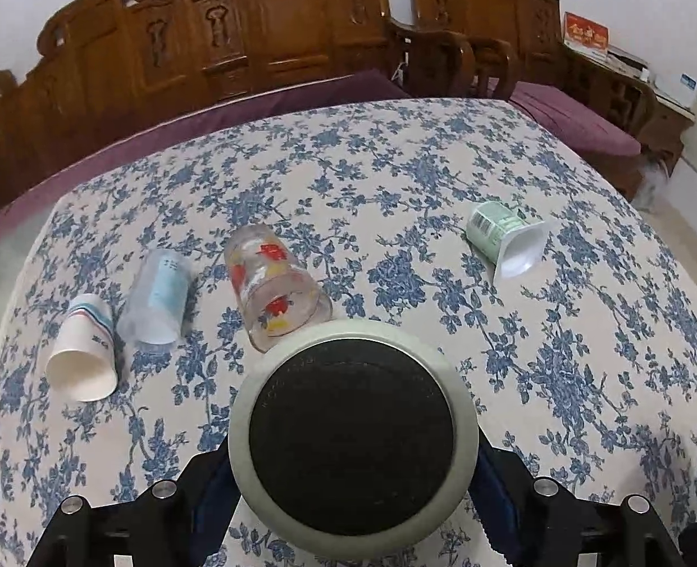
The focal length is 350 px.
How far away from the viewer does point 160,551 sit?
0.046 metres

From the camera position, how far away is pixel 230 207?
0.406 meters

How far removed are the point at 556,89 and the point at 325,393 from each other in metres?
1.648

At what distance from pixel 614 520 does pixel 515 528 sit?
26 millimetres

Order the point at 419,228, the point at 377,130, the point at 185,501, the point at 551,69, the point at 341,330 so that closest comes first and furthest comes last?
the point at 185,501 < the point at 341,330 < the point at 419,228 < the point at 377,130 < the point at 551,69

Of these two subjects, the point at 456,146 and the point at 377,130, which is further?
the point at 377,130

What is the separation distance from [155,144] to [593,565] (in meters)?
1.231

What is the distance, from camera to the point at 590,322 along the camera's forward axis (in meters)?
0.271

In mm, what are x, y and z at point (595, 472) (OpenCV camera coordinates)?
(189, 136, 183)

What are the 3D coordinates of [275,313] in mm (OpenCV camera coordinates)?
(-63, 26, 294)

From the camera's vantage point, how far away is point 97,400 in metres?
0.246

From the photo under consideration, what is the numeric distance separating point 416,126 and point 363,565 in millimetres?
583

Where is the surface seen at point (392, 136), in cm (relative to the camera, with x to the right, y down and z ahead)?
(6.7, -23.3, 50.5)

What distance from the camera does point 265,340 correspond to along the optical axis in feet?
0.902

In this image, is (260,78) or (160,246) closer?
(160,246)

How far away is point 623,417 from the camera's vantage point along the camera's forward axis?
207mm

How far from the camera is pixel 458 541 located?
16.8 cm

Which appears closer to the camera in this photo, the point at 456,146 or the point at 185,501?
the point at 185,501

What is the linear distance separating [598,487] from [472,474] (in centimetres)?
20.8

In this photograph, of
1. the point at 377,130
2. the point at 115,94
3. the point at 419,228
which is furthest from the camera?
the point at 115,94

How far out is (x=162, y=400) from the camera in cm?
24.5

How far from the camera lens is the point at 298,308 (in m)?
0.295

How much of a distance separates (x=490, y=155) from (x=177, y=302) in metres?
0.459
